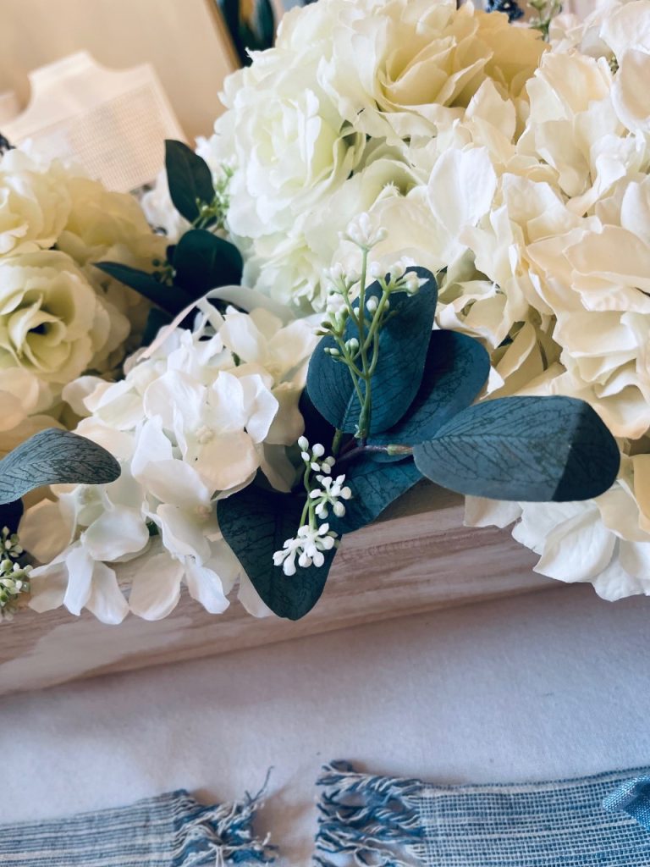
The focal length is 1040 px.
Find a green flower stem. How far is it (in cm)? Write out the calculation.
Position in the image: (363, 353)
Opposite edges: (363, 251), (365, 439)
Size in the image = √((365 - 363)² + (439 - 251)²) = 188 px
Real size ≈ 6.5 cm
Distance from the camera = focal length · real size / size in the image = 1040 · 6.5 / 188 = 36.0 cm
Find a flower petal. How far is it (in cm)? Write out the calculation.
Position in the image: (156, 587)
Opposite edges: (143, 618), (168, 554)
Size in the image = √((168 - 143)² + (618 - 554)²) = 69 px
Real size ≈ 2.4 cm
Distance from the camera = focal length · real size / size in the image = 1040 · 2.4 / 69 = 36.2 cm
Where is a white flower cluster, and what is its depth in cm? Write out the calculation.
Position in the image: (173, 467)
Opposite edges: (71, 610), (277, 319)
Size in the image = √((277 - 71)² + (610 - 319)²) = 357 px
Real size ≈ 13.0 cm
Distance from the camera = focal length · real size / size in the image = 1040 · 13.0 / 357 = 37.9 cm
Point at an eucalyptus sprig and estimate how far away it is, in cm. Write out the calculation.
Position in the image: (401, 430)
Opposite edges: (221, 527), (575, 399)
Size in the image = √((575 - 221)² + (527 - 399)²) = 376 px
Real size ≈ 12.9 cm
Distance from the camera = focal length · real size / size in the image = 1040 · 12.9 / 376 = 35.7 cm
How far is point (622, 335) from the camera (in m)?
0.335
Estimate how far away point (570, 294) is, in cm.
34.0
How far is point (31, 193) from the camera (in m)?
0.473
